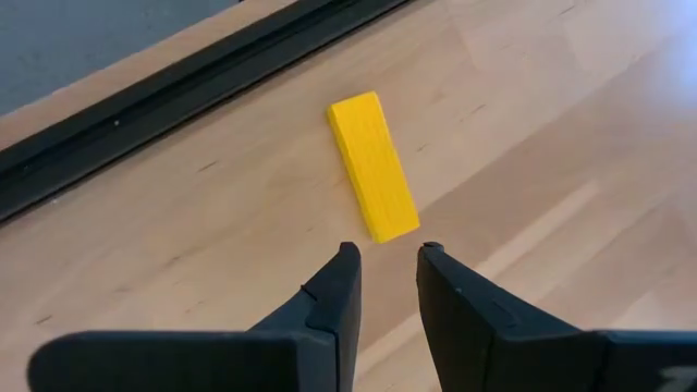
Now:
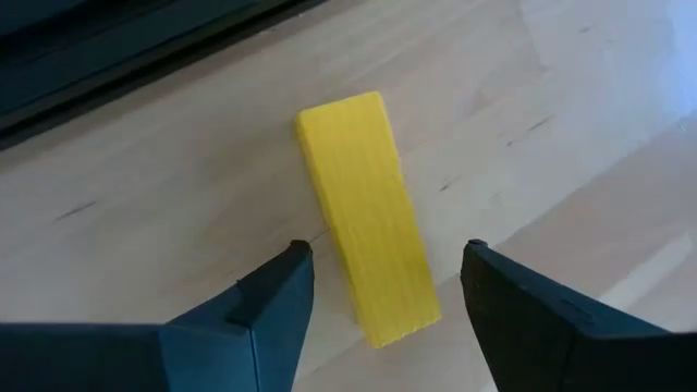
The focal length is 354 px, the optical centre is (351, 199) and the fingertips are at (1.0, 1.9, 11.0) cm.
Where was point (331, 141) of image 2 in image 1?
[349, 122]
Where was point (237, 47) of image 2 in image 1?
[291, 72]
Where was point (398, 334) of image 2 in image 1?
[394, 234]
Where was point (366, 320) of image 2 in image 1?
[374, 223]
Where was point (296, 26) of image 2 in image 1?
[325, 57]
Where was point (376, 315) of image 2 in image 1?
[380, 220]
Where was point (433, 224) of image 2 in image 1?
[414, 173]
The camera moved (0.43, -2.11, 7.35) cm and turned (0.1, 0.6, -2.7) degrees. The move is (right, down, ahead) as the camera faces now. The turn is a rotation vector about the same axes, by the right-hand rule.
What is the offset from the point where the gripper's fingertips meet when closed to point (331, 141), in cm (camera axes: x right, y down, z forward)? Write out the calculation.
Same point in image 1: (349, 122)
Lens distortion: small
Corrected for the turn = (349, 122) rotated by (-0.1, -0.6, 2.7) degrees = (349, 123)
Parallax in x = 349 - 331 = 18 px
Pixels from centre = 349 - 351 = -2 px
Depth = (focal length × move right - pixels from centre × move ahead) / parallax = (354 × 0.43 - (-2) × 7.35) / 18 = (152.22 - (-14.7)) / 18 = 166.92 / 18 = 9.3 cm
Right of the camera = (x - centre x) × depth / focal length = (331 - 351) × 9.3 / 354 = -0.5 cm
Down from the camera = (y - centre y) × depth / focal length = (141 - 199) × 9.3 / 354 = -1.5 cm
From the fingertips = (right, down, depth) - fingertips = (-0.5, -1.5, 9.3) - (1.0, 1.9, 11.0) = (-1.5, -3.4, -1.7) cm
If I closed now, would that point be between the fingertips? no
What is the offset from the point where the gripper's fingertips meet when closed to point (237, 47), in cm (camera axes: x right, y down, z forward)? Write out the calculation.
Same point in image 1: (291, 72)
Lens distortion: small
Corrected for the turn = (291, 72) rotated by (-0.1, -0.6, 2.7) degrees = (293, 70)
Parallax in x = 293 - 237 = 56 px
Pixels from centre = 293 - 351 = -58 px
Depth = (focal length × move right - pixels from centre × move ahead) / parallax = (354 × 0.43 - (-58) × 7.35) / 56 = (152.22 - (-426.3)) / 56 = 578.52 / 56 = 10.3 cm
Right of the camera = (x - centre x) × depth / focal length = (237 - 351) × 10.3 / 354 = -3.3 cm
Down from the camera = (y - centre y) × depth / focal length = (47 - 199) × 10.3 / 354 = -4.4 cm
From the fingertips = (right, down, depth) - fingertips = (-3.3, -4.4, 10.3) - (1.0, 1.9, 11.0) = (-4.3, -6.3, -0.7) cm
If I closed now, would that point be between the fingertips? no
